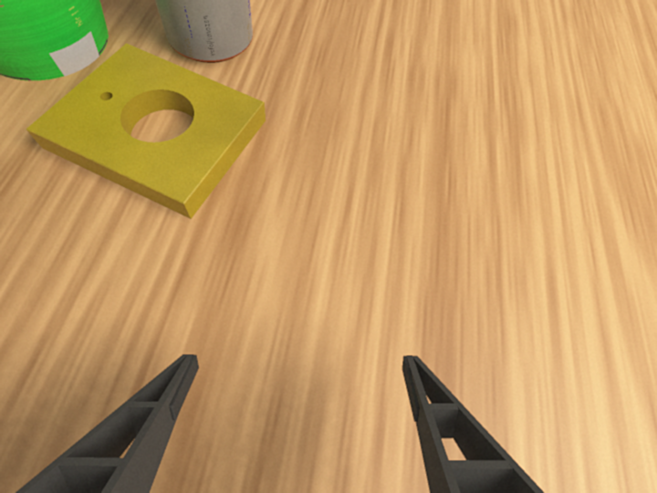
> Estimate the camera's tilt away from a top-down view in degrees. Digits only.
27
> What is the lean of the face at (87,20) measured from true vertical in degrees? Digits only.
7
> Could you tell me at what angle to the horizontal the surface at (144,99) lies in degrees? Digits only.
90
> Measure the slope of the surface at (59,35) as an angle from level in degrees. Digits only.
83
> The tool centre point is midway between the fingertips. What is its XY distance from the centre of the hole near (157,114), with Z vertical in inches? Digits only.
5.7
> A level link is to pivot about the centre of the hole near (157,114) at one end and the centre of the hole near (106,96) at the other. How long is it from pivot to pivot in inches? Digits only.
1.2
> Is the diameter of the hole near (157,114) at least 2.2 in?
No.
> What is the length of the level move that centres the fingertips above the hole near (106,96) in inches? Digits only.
6.7
